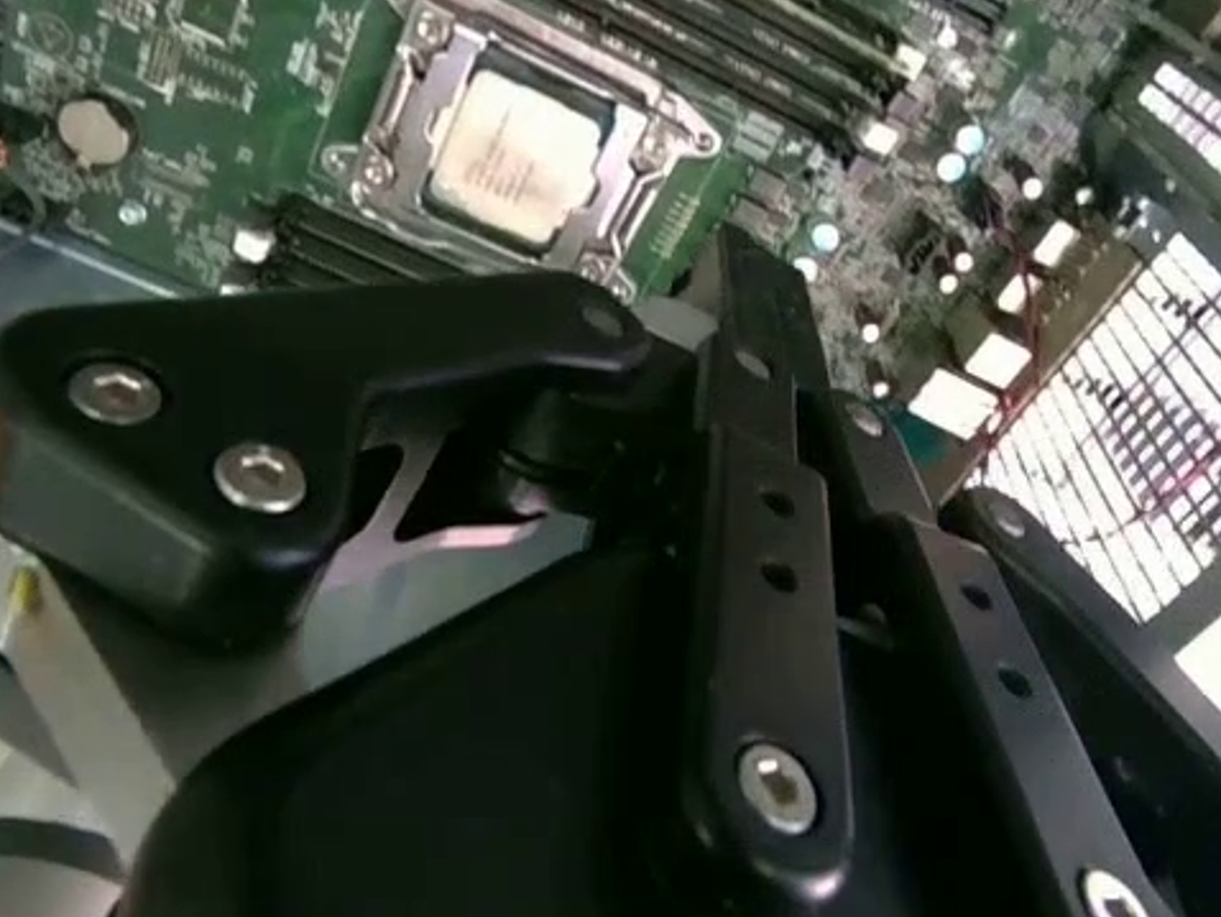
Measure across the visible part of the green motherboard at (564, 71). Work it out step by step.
True span ≈ 31.8 cm
Opposite edges: (3, 71), (1112, 71)
Span in the image = 1112 − 3 = 1109 px
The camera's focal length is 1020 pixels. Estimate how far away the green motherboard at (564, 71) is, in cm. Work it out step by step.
Distance from the camera = focal length × true span / span in the image = 1020 × 31.8 / 1109 = 29.2 cm
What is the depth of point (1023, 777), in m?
0.07
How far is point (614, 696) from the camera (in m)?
0.08
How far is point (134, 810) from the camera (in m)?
0.07
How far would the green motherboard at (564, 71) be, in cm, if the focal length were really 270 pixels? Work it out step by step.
Distance from the camera = focal length × true span / span in the image = 270 × 31.8 / 1109 = 7.7 cm
